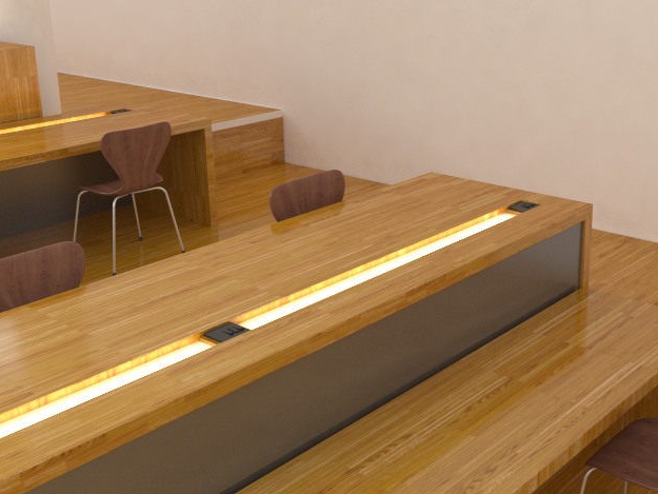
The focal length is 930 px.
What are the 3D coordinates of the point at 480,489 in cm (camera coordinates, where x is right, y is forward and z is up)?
(37, 227, -59)

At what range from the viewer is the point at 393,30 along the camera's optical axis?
5638 mm

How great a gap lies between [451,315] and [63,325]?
3.67 feet

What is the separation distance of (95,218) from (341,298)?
317 centimetres

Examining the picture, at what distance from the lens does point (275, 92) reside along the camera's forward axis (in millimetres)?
6510

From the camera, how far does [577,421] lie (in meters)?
2.54

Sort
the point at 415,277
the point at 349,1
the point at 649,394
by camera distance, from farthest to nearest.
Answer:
the point at 349,1, the point at 649,394, the point at 415,277

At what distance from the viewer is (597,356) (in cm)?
291

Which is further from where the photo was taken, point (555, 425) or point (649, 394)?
point (649, 394)

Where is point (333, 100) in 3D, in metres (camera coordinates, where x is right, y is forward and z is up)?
(0.03, 6.14, 0.97)

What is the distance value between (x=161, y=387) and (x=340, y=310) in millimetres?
573

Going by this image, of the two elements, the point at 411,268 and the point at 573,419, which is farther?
the point at 411,268

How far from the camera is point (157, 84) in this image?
24.4 ft

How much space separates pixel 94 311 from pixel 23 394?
465 millimetres

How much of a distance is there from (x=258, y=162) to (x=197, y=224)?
126cm

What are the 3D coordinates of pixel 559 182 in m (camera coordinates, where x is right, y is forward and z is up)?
(1.28, 5.10, 0.36)

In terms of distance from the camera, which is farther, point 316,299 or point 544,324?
point 544,324

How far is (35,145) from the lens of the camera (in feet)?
14.9

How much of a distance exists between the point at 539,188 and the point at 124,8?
392 centimetres

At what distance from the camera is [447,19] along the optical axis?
5.33 metres

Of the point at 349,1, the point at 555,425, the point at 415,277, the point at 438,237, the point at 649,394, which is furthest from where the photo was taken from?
the point at 349,1

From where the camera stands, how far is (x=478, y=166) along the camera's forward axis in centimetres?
546

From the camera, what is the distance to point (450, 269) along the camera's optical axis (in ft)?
9.20
